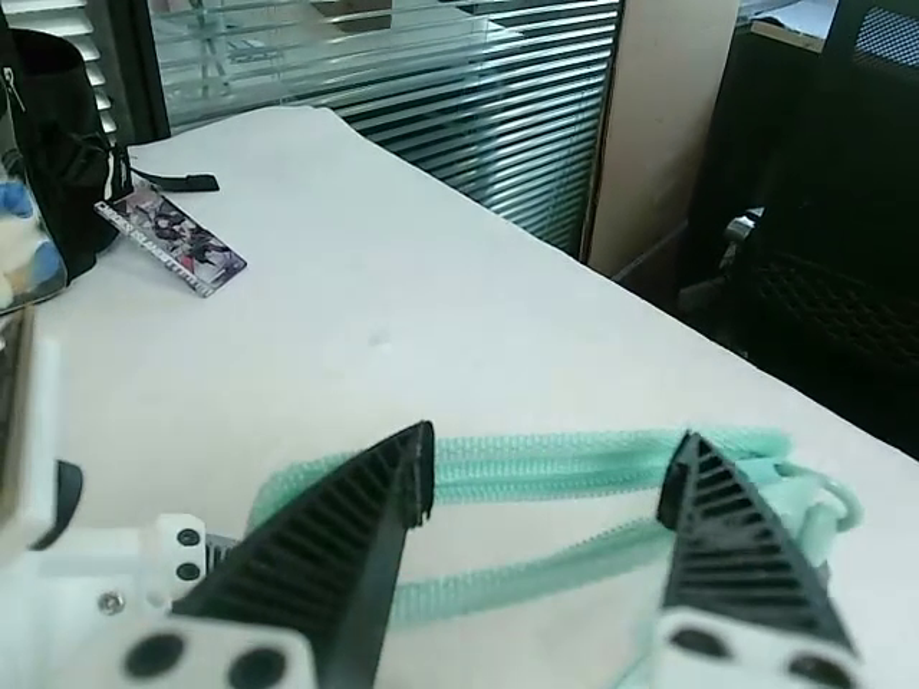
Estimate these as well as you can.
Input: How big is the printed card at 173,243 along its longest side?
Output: Around 9.5 cm long.
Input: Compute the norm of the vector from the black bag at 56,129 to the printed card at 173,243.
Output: Somewhere around 9.9 cm.
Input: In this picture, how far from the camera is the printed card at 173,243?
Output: 46.8 cm, roughly.
